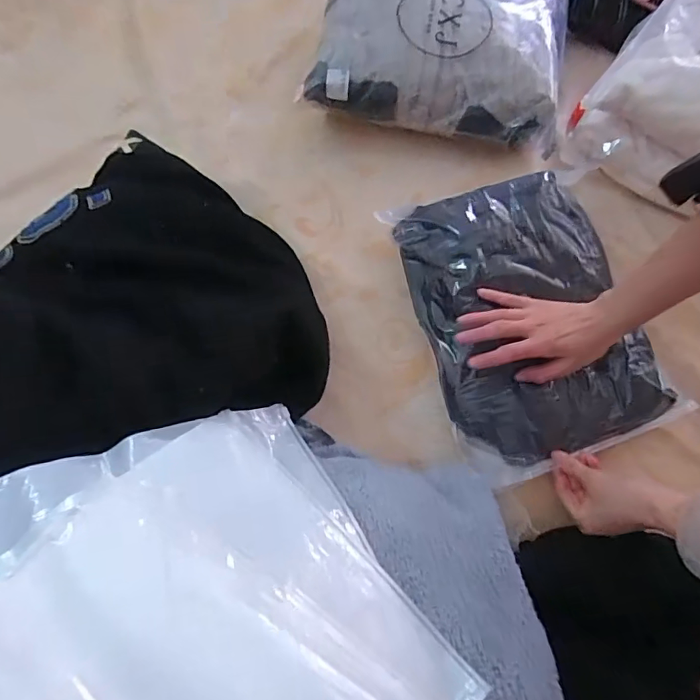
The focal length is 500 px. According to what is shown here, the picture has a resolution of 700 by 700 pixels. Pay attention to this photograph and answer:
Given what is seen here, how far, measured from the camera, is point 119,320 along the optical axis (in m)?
0.55

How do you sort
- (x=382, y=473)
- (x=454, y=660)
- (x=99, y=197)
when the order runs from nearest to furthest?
(x=454, y=660) → (x=382, y=473) → (x=99, y=197)

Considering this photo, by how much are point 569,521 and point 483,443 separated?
0.13m

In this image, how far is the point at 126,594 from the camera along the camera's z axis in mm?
364

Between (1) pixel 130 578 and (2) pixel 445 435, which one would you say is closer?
(1) pixel 130 578

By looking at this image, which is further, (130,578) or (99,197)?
(99,197)

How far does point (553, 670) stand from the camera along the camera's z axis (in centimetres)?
42.6

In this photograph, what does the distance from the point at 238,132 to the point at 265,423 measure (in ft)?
1.53

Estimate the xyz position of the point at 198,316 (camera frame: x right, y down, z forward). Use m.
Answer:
(-0.171, -0.039, 0.573)

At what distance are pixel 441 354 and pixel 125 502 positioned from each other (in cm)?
36.1

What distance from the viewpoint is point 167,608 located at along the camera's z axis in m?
0.36

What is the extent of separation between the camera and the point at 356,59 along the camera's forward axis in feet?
2.16

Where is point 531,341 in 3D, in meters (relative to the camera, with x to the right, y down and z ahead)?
(0.199, -0.010, 0.536)

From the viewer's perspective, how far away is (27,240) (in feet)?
1.95

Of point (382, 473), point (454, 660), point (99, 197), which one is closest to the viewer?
point (454, 660)

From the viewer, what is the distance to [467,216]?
23.94 inches

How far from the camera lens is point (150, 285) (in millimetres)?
558

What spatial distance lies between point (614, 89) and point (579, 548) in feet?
1.92

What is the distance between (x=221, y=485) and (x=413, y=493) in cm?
18.2

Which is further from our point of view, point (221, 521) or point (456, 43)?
point (456, 43)

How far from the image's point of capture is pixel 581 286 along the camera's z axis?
0.59m

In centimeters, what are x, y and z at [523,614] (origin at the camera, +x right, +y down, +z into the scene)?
(15.3, 23.1, 44.3)

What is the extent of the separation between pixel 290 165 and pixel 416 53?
0.23 m
